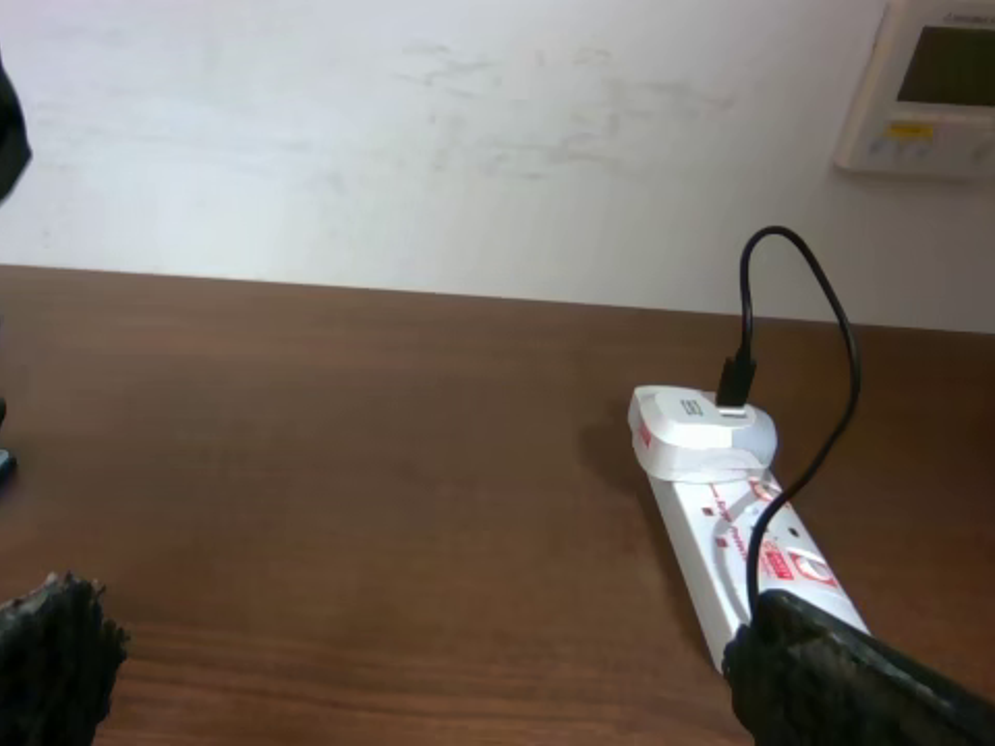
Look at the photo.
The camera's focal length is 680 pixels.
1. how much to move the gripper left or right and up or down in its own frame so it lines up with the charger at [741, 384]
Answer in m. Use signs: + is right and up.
(0.165, -0.084)
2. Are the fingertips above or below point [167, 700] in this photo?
above
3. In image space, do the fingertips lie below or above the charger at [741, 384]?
below
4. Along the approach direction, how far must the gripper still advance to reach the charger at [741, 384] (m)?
0.253
